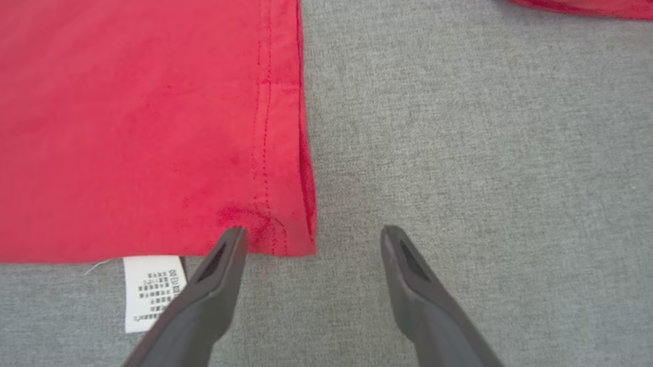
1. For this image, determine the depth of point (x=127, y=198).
roughly 135 mm
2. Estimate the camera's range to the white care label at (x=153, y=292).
roughly 127 mm
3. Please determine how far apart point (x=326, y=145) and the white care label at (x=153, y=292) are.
roughly 88 mm
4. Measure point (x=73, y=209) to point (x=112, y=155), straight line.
roughly 26 mm
